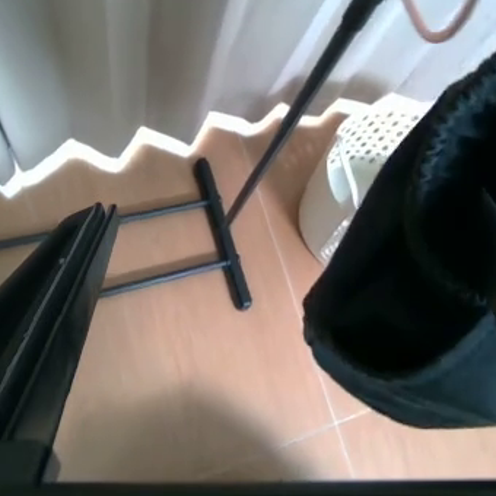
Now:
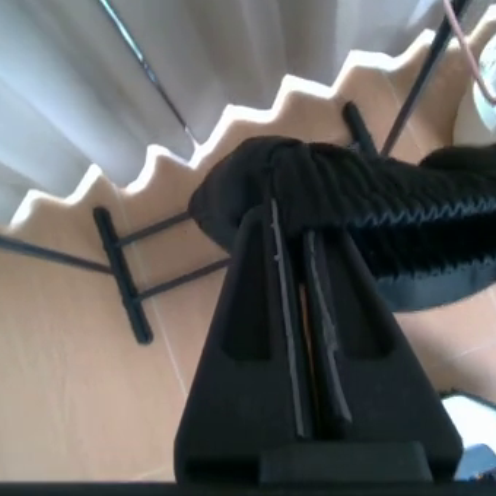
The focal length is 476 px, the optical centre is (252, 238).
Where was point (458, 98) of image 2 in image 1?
[308, 175]
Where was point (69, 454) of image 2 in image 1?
out of view
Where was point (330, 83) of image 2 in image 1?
[189, 141]
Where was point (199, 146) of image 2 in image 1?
[20, 173]
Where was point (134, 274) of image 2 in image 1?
out of view
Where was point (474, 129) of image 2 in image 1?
[321, 206]
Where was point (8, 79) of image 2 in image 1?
out of view
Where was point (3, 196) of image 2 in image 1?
out of view
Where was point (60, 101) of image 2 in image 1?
out of view
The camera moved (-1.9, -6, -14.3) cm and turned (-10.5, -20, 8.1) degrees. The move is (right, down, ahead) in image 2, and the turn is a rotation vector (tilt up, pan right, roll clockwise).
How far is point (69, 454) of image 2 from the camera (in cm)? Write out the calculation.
Match in image 1: out of view, so can't triangulate
Depth by eye ≈ 123.4 cm
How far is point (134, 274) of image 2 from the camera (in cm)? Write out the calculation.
Match in image 1: out of view, so can't triangulate
Depth by eye ≈ 130.2 cm
